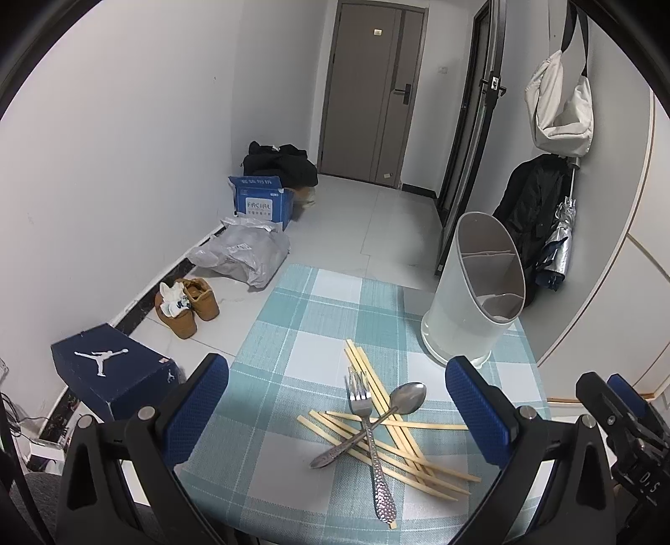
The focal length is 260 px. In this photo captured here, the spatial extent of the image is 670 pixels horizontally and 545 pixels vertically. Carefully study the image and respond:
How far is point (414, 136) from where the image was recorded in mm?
2083

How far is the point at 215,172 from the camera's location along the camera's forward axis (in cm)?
106.6

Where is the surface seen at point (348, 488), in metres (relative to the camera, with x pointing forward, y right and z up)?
(0.189, 0.013, -0.190)

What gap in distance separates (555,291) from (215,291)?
1.152 metres

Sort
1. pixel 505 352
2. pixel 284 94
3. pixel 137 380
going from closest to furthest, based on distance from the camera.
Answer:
pixel 505 352, pixel 137 380, pixel 284 94

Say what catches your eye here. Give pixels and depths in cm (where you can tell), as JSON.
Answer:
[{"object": "dark blue shoe box", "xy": [113, 373]}, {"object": "spoon", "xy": [390, 411], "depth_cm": 25.5}, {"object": "blue carton", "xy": [260, 201], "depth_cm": 129.7}, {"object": "teal-and-white checked cloth", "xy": [293, 336], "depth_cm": 32.7}, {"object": "crumpled grey plastic bag", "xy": [243, 252], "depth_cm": 96.1}, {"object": "fork", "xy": [369, 436], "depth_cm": 23.0}]

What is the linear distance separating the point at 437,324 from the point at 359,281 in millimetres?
162

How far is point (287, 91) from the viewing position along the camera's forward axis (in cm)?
147.4

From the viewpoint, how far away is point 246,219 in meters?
1.239

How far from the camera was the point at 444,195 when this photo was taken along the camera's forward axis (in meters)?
2.057

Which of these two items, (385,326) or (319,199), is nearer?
(385,326)

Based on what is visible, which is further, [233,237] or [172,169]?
[233,237]

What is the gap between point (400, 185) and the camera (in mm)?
2418

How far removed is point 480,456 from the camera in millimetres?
213

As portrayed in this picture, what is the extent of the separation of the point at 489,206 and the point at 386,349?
0.988 metres

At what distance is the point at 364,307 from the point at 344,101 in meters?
2.449

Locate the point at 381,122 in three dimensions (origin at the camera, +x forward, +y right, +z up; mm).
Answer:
(2083, 446, 1564)

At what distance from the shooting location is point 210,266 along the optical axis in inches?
36.74
